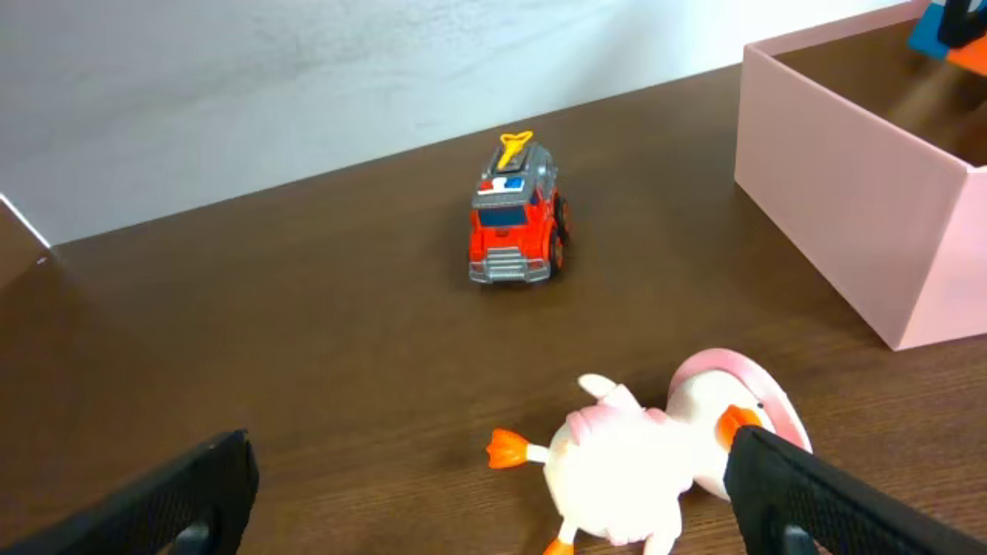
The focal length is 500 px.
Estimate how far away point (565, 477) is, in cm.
19.5
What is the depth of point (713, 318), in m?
0.291
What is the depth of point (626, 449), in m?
0.193
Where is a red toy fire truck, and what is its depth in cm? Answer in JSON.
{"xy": [518, 238], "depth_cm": 32.5}
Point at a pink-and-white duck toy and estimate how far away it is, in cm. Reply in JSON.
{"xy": [628, 454], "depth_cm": 19.2}
